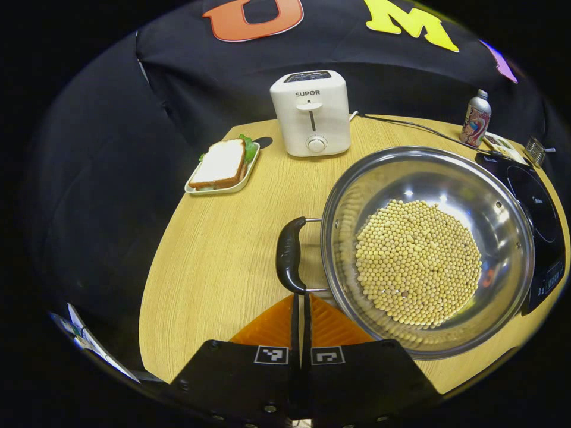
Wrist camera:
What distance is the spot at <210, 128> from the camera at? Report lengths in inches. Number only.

21.4

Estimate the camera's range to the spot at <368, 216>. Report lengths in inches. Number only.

8.7

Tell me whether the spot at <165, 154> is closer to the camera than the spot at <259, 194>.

no

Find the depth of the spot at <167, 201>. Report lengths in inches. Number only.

23.4

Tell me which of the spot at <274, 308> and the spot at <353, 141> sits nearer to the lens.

spot at <274, 308>

